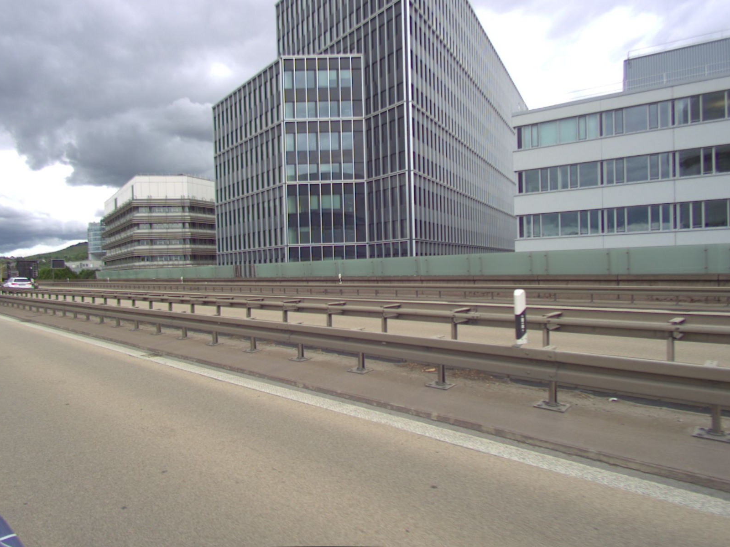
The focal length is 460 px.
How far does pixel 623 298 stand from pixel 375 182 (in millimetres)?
45859

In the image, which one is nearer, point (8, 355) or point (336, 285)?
point (8, 355)

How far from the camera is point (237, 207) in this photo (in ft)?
240

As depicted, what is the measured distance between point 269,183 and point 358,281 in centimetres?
4369

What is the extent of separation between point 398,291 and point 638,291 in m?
10.5

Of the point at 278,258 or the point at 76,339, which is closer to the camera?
the point at 76,339

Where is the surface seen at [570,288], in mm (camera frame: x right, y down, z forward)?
(7922, 580, 18341)

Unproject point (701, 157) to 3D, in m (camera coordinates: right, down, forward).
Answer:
(23.59, -8.00, 33.95)

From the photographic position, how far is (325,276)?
2902 centimetres

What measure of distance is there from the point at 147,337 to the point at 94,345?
114 cm

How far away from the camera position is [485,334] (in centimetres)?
963

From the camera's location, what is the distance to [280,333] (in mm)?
7331

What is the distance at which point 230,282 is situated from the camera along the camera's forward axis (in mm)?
36236

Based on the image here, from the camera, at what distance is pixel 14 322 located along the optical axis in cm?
1608

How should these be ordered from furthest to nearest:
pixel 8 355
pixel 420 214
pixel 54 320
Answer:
1. pixel 420 214
2. pixel 54 320
3. pixel 8 355

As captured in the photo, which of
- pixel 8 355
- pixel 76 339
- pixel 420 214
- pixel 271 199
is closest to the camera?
pixel 8 355

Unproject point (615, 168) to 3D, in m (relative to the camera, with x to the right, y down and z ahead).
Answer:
(19.05, -7.78, 36.38)

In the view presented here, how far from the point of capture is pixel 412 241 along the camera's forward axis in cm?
5756

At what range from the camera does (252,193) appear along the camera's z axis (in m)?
70.2

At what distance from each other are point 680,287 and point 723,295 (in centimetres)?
180

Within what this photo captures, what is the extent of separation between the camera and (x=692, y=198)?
34.1 m

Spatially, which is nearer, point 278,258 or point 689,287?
point 689,287

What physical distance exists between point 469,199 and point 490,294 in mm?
61719
